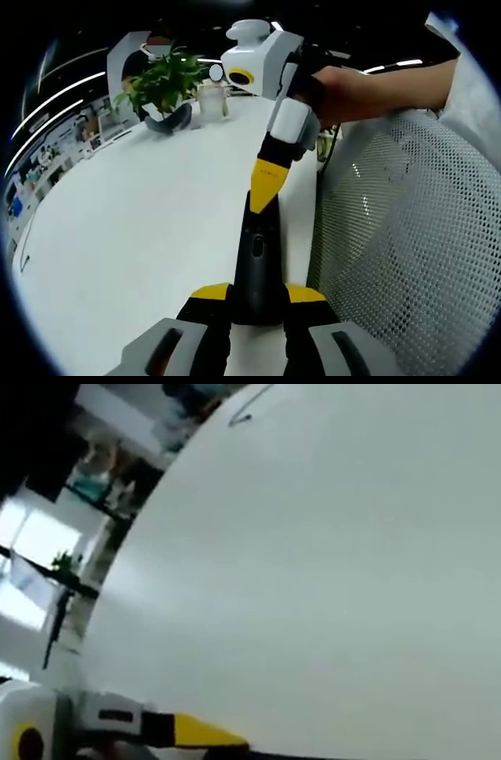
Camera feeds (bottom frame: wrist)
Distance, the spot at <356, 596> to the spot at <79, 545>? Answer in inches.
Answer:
123.8 inches
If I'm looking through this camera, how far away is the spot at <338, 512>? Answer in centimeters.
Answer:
21.7 centimeters
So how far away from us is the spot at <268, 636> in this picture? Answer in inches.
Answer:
7.9 inches
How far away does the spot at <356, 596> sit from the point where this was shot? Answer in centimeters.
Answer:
16.5 centimeters
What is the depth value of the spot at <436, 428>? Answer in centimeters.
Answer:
19.4 centimeters
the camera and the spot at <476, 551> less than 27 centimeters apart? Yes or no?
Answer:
Yes
